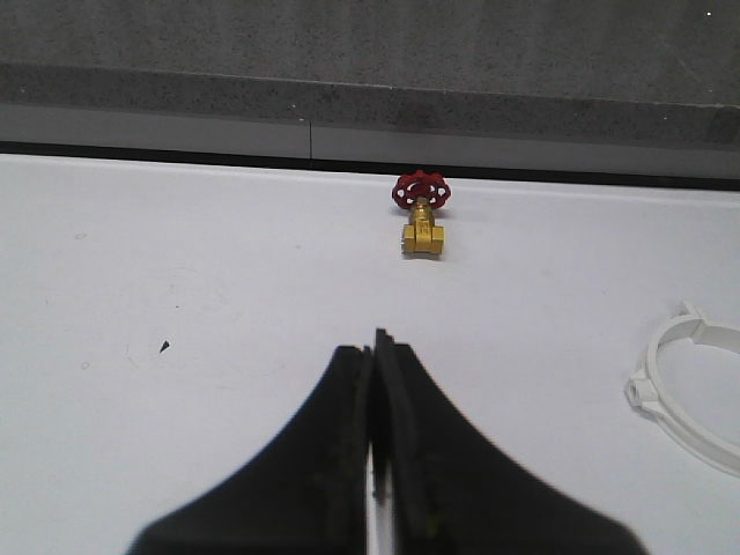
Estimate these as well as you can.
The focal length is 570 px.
The spot at <666, 90> nearer to the lens than the spot at <137, 328>?
Answer:
no
Estimate how far from the lens the spot at <131, 378> is. (Unit: inches) Answer in a sentence.
Answer:
The spot at <131, 378> sits about 15 inches away.
Out of the spot at <289, 459> and the spot at <650, 516>, which is closer in? Answer in a sentence.
Answer:
The spot at <289, 459> is in front.
Tell me the distance from the camera to the spot at <239, 250>. (Unit: inches) Tell me briefly.
Answer:
Close to 19 inches.
So how far away from us is the spot at <390, 334> in this picture, in inches? Tell me briefly.
Answer:
16 inches from the camera.
I'm wondering how far the spot at <390, 334> is from the spot at <666, 90>. (Unit: inches) Tell me briefly.
Answer:
Close to 14 inches.
